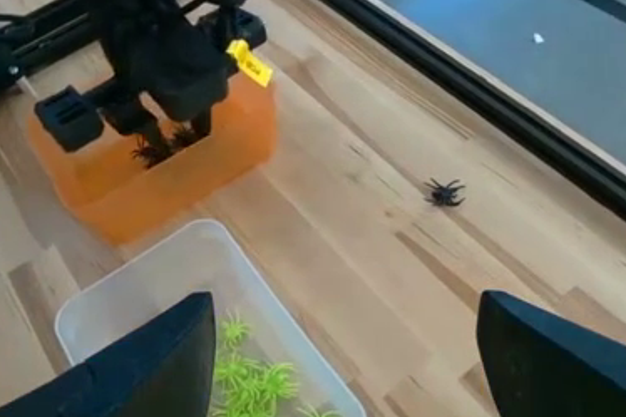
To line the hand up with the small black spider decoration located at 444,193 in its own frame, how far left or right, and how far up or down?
right by 10.3 cm and down by 7.9 cm
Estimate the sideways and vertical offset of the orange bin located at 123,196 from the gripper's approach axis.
left by 14.8 cm and down by 7.2 cm
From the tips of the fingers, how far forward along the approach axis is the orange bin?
about 29.6 cm
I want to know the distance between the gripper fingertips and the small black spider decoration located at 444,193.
about 35.4 cm
